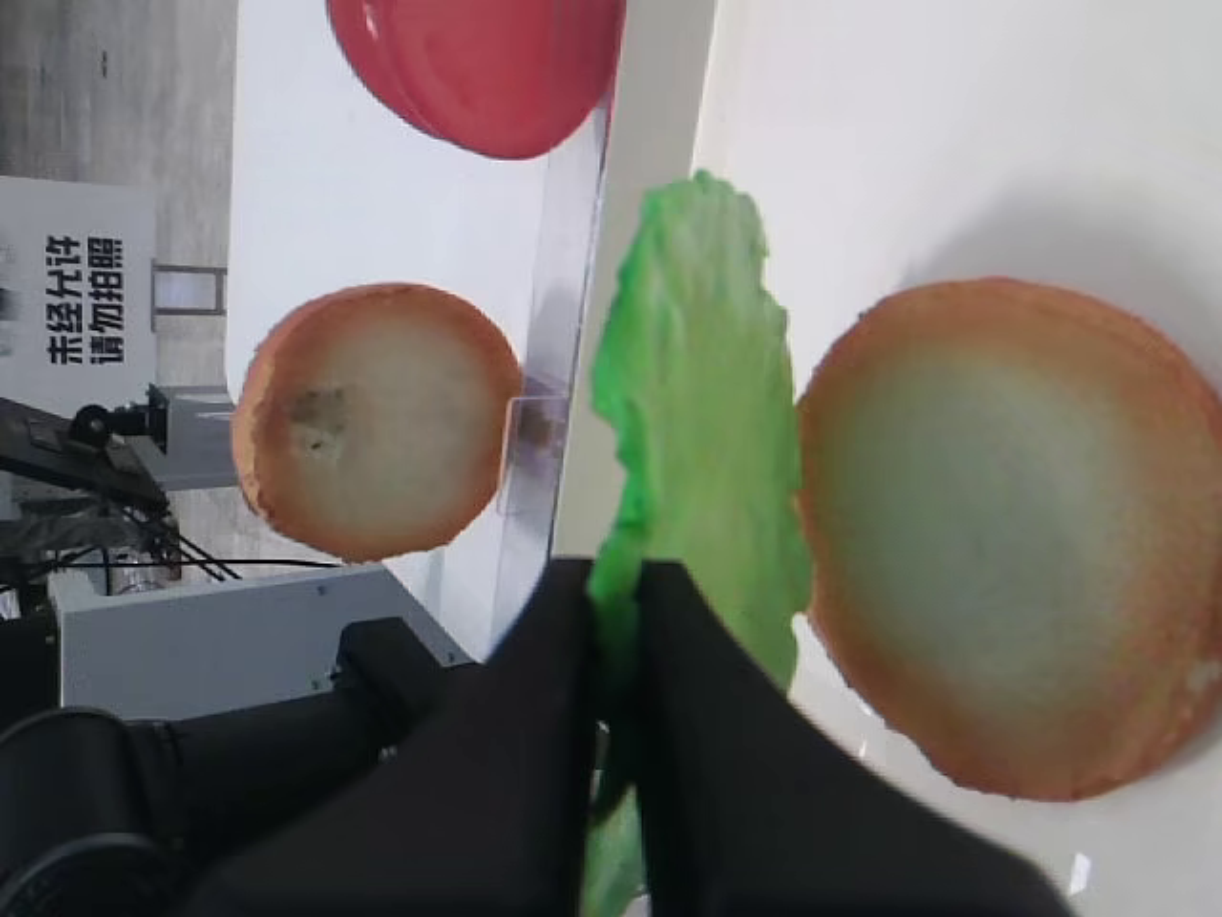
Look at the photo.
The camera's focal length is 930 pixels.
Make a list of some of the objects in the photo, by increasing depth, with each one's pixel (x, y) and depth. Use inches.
round bread bun: [1011, 501]; 6.7 in
red plate: [497, 79]; 9.9 in
round bread bun: [369, 425]; 11.7 in

